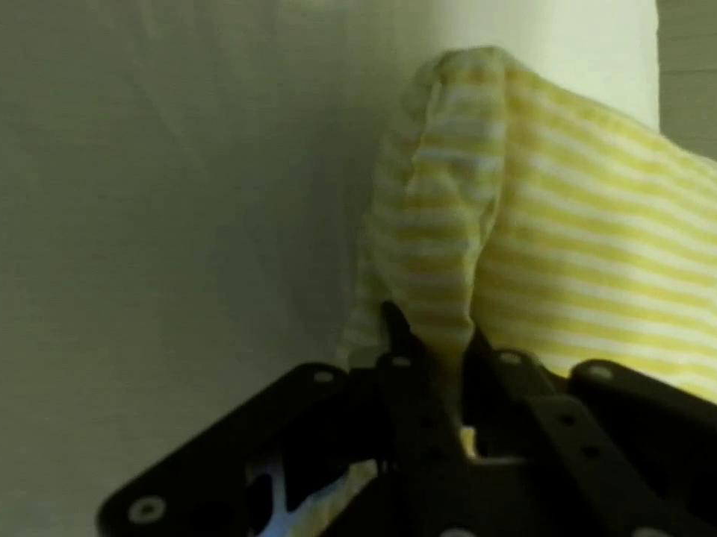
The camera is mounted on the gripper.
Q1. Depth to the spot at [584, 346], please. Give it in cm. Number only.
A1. 16.6

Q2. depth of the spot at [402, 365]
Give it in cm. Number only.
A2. 12.6

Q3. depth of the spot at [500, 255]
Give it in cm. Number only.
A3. 15.4

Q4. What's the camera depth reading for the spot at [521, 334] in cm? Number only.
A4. 15.9

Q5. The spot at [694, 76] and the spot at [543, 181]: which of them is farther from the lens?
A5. spot at [694, 76]

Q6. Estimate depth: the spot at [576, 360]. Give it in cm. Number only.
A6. 16.5

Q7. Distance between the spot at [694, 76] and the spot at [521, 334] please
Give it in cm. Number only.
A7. 141.1

